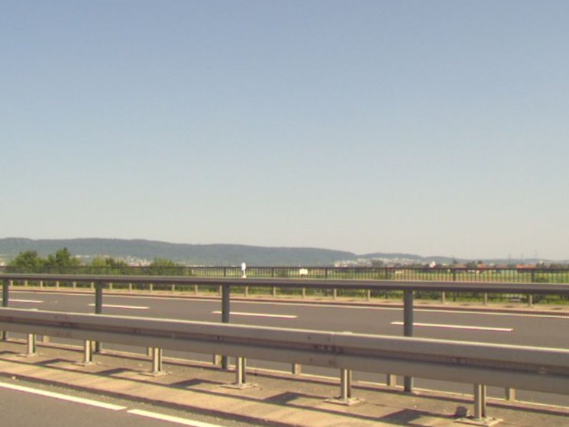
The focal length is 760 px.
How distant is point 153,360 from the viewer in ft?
40.8

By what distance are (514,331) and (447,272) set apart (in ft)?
23.1

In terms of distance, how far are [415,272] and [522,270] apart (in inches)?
140

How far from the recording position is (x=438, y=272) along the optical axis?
2360 cm

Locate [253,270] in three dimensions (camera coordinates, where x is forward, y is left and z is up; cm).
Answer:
(2857, 117, -211)

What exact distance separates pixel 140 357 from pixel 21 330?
3.38 metres

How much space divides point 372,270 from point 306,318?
5.42m

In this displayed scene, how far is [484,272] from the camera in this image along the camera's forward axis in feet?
74.0

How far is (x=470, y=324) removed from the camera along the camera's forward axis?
17998 millimetres

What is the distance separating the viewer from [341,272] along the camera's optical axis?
85.4 feet

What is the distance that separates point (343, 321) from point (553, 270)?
636 cm

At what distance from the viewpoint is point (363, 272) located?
25.4 meters

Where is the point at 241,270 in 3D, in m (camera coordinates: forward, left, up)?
(27.43, 1.53, -2.01)

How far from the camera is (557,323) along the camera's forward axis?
1775 cm

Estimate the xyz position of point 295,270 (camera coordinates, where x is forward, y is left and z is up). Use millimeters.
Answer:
(27190, -391, -1993)

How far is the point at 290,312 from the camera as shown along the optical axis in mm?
22111

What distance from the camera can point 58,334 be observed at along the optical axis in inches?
363

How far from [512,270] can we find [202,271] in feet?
42.7
